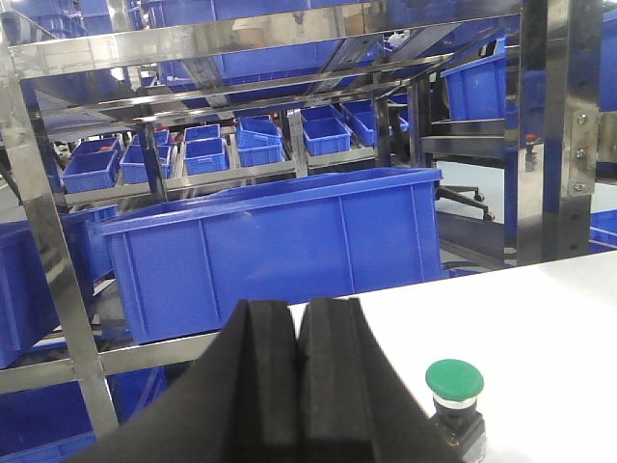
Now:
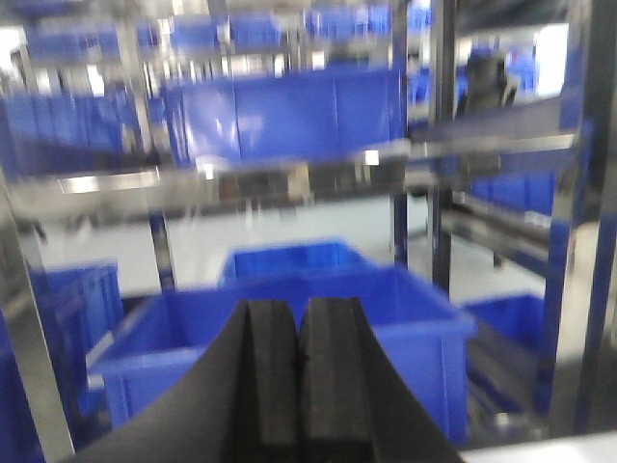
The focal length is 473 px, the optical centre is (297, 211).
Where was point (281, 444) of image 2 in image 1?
on the gripper
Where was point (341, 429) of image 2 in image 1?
on the gripper
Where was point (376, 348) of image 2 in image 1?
on the gripper
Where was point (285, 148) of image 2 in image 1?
[267, 61]
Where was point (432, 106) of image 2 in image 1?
hidden
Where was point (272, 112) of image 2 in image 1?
hidden
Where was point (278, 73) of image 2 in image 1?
out of view
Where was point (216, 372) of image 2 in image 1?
on the gripper
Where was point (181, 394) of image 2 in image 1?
on the gripper
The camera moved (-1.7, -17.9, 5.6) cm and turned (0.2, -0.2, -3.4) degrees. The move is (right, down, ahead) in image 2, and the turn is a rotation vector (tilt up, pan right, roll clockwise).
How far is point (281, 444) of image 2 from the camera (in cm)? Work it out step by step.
Match in image 1: it moves with the camera, so can't triangulate
Depth by eye ≈ 7.6 cm
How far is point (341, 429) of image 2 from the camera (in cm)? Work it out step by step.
Match in image 1: it moves with the camera, so can't triangulate
Depth by eye ≈ 7.2 cm
